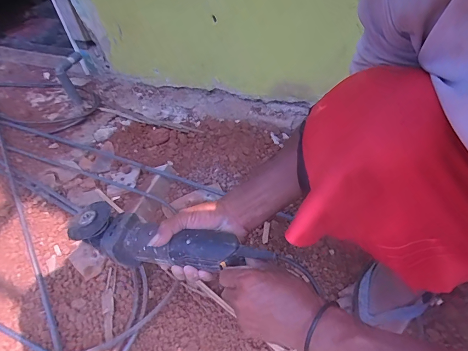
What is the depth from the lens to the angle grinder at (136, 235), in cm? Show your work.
Edge pixels: (81, 209), (273, 257)
Real size across the line of sight ≈ 27.7 cm
Size in the image = √((273 - 81)² + (257 - 209)²) = 198 px
Focal length ≈ 330 px
Depth = focal length × real size / size in the image = 330 × 27.7 / 198 = 46.2 cm
